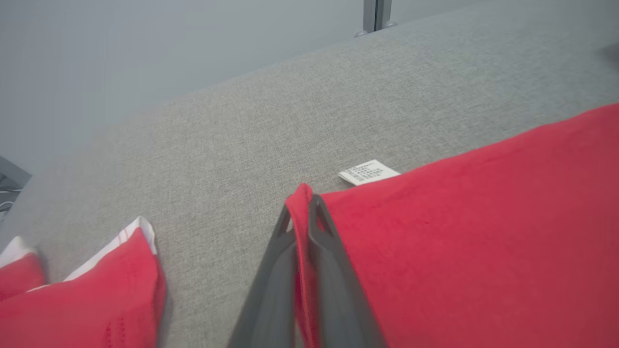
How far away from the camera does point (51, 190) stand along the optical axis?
0.677ft

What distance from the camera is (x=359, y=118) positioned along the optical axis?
0.179 meters

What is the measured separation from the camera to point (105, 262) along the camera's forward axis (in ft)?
0.424

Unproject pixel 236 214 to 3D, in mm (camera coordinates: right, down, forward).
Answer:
(-43, 29, 144)

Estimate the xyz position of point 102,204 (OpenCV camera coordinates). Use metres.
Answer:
(-0.156, 0.028, 0.175)

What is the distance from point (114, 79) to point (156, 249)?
509 mm

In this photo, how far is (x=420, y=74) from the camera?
0.672 feet

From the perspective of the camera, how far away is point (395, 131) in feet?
0.536

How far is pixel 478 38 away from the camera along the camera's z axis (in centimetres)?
23.5

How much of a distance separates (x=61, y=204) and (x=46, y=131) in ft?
1.691

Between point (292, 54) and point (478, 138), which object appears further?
point (292, 54)

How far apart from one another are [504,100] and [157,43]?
549mm

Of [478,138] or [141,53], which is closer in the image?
[478,138]

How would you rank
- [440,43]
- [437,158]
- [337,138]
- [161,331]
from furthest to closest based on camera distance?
[440,43]
[337,138]
[437,158]
[161,331]

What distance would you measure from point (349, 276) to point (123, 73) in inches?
23.72

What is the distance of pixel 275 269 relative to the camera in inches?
2.66

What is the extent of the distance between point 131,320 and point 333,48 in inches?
11.75

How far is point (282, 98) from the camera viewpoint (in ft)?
0.721

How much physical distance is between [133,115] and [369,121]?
0.266 meters

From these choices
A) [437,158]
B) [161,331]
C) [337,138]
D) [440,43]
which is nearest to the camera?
[161,331]

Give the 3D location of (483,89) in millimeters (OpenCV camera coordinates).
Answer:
(134, -60, 178)

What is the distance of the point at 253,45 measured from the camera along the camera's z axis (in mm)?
505
